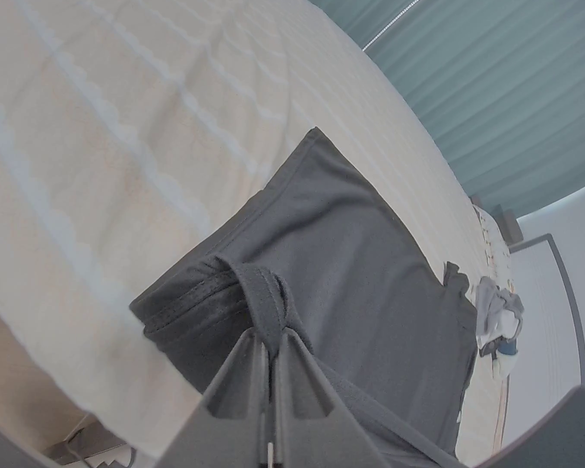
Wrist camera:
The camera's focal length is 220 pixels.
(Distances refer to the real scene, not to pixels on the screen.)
The distance from the spot at (381, 201) to the spot at (80, 107) is 0.37 metres.
The spot at (225, 135) has a depth from the camera of 0.19 metres.
From the lens, the spot at (386, 327) is about 0.24 metres away.
The spot at (80, 107) and the spot at (402, 58) differ in depth, and the closer of them is the spot at (80, 107).
In camera coordinates, the spot at (381, 201) has a depth of 0.33 metres.
The distance from the camera to the spot at (309, 70) is 0.37 metres.
